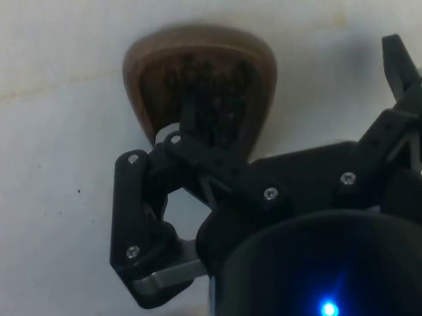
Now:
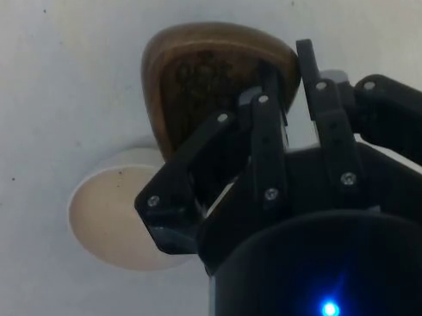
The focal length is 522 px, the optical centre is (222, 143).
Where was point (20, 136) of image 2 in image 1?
[33, 303]
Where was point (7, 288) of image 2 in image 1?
out of view
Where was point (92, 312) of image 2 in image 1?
out of view
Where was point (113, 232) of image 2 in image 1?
out of view
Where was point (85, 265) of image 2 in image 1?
out of view
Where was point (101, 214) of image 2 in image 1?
out of view
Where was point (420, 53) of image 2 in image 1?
out of view
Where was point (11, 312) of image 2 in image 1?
out of view
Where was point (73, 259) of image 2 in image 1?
out of view
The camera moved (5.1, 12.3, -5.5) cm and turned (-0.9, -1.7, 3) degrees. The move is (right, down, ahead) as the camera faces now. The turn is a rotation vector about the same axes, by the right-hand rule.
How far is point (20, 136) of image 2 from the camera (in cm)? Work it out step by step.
In image 1: (33, 303)
Lens distortion: small
Without the rotation = (33, 303) rotated by (0.9, 1.7, -3) degrees = (59, 302)
Disparity in y = 302 - 136 = 166 px
Pixels from centre = 302 - 143 = 159 px
Depth = (focal length × move down - pixels from centre × move ahead) / disparity = (522 × 12.3 - 159 × (-5.5)) / 166 = (6420.6 - (-874.5)) / 166 = 7295.1 / 166 = 43.9 cm
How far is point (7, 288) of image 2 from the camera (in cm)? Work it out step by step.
In image 1: out of view, so can't triangulate
Estimated depth ≈ 55.9 cm
